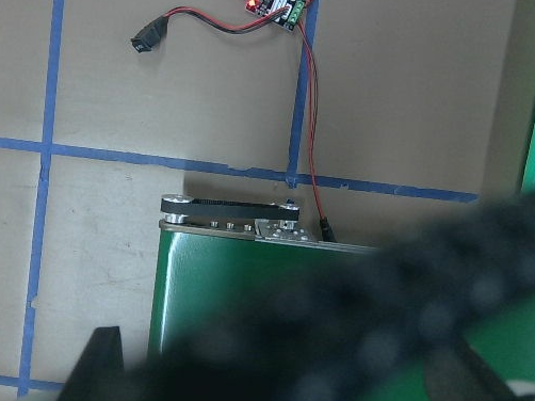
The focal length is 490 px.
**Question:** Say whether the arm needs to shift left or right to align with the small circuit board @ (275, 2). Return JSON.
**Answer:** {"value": "right"}

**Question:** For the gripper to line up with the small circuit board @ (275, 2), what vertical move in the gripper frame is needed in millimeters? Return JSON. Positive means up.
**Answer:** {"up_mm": 167}

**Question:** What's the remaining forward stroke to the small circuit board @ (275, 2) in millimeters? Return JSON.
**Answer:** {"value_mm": 321}

